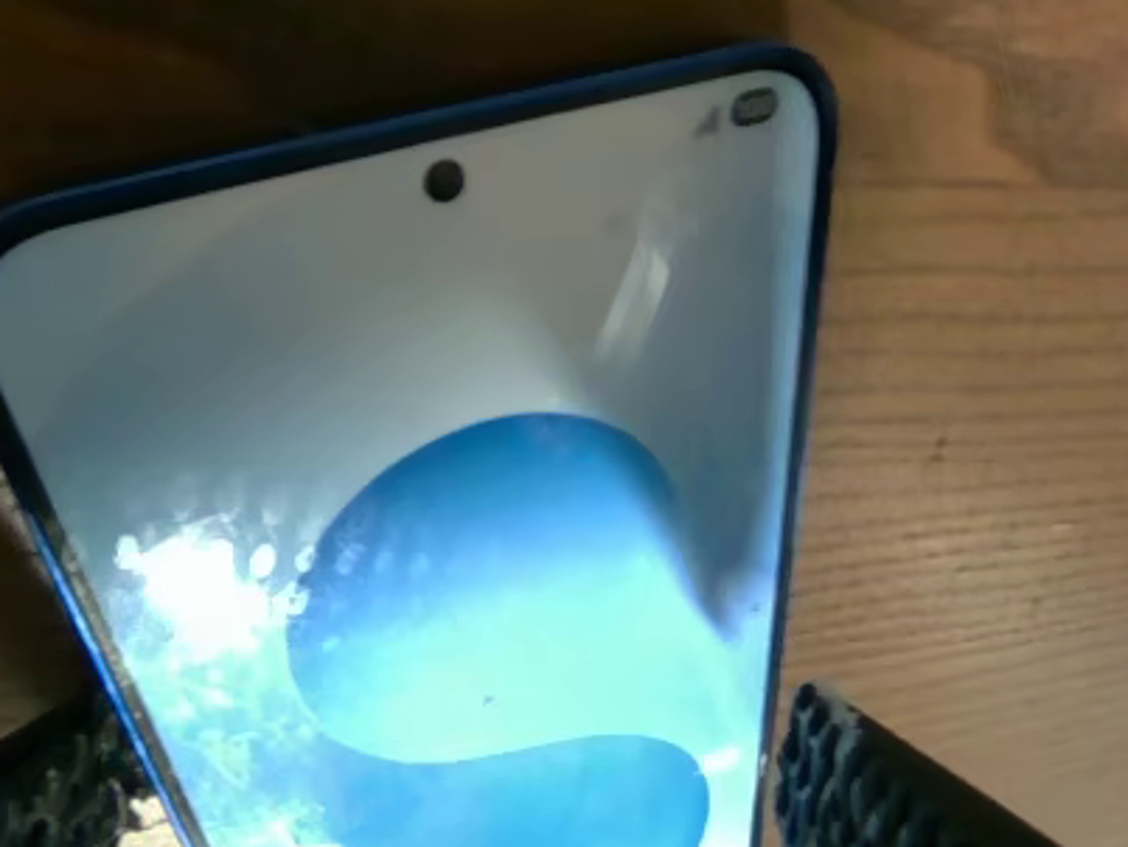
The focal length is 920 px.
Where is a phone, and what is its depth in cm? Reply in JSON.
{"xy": [385, 363], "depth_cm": 8.0}
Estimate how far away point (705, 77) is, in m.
0.081
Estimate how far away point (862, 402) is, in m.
0.115
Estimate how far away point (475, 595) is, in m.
0.093
